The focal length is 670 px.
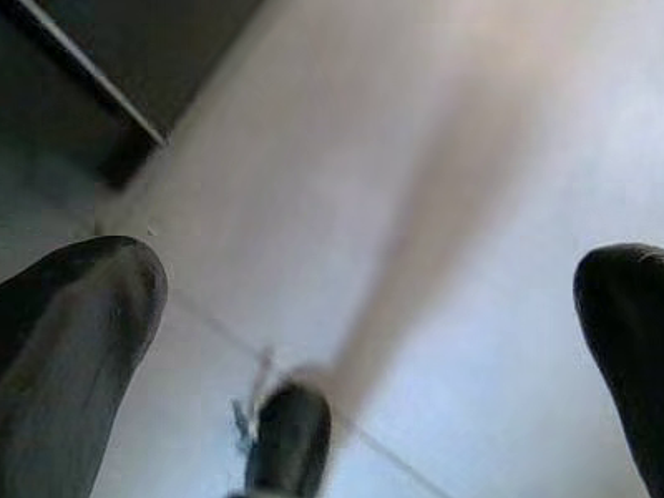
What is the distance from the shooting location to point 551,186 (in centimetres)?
69.9

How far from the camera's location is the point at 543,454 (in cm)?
67.4

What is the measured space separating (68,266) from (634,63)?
0.76 metres

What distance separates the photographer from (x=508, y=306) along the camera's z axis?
68.5cm

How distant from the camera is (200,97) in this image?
2.297 feet

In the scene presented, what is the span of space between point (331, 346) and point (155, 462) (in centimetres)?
21.0

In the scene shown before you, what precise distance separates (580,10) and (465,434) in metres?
0.47

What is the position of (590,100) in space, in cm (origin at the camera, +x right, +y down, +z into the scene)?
(27.5, -15.9, 71.0)

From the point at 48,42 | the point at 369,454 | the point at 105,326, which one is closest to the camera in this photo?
the point at 105,326

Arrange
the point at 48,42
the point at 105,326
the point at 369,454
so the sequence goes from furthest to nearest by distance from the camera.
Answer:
the point at 369,454, the point at 48,42, the point at 105,326

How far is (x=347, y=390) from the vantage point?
0.68 m

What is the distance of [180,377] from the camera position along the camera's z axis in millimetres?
677

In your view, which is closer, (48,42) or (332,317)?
(48,42)

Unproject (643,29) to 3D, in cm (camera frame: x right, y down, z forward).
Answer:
(33.9, -24.0, 72.1)

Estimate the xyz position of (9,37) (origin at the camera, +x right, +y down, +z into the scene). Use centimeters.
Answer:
(-19.3, -12.6, 38.0)

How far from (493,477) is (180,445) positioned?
1.019ft

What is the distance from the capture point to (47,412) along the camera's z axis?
6.7 cm

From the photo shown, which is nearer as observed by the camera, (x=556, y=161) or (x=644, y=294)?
(x=644, y=294)

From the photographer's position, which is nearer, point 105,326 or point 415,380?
point 105,326

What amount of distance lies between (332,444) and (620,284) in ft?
2.00

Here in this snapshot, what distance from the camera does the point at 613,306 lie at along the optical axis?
0.10m

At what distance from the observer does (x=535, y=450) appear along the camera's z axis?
67.4 centimetres

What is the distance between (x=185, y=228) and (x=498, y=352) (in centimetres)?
34.3
